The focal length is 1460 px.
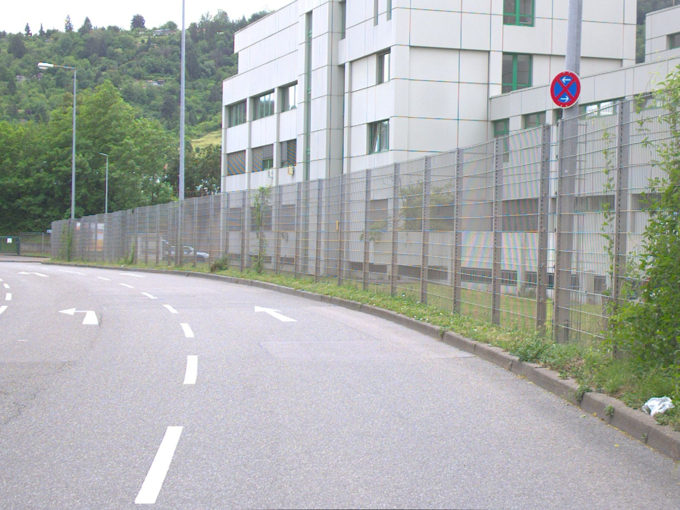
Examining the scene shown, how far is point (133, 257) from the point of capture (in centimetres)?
6700

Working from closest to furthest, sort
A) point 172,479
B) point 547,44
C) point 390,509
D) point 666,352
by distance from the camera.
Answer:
1. point 390,509
2. point 172,479
3. point 666,352
4. point 547,44

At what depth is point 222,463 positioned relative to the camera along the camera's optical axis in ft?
31.4

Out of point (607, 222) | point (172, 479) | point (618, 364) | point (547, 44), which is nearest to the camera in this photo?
point (172, 479)

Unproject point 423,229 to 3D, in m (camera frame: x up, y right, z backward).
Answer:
(0.44, 1.45, -25.11)

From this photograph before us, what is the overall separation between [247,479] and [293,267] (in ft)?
97.2

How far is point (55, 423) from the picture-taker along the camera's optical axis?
1151 centimetres

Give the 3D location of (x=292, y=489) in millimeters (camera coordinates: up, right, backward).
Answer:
(-1378, -279, -8626)

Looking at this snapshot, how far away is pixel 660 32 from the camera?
68.0m

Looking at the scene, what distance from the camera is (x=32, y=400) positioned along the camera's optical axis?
43.1 feet

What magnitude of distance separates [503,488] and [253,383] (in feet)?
19.6

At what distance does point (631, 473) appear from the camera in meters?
9.25

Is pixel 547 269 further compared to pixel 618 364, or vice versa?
pixel 547 269

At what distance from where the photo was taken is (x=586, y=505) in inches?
319

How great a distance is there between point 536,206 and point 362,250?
1312 centimetres

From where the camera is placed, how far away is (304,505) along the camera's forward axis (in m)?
8.17

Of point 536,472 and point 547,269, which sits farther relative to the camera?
point 547,269

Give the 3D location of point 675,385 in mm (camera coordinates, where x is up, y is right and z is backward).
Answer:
(-981, 2537, -11000)

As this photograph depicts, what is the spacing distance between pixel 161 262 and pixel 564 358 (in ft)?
154

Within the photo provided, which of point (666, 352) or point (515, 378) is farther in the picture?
point (515, 378)

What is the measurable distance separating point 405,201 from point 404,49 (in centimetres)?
4693

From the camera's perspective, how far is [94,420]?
11.7 meters

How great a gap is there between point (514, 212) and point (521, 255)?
83 centimetres
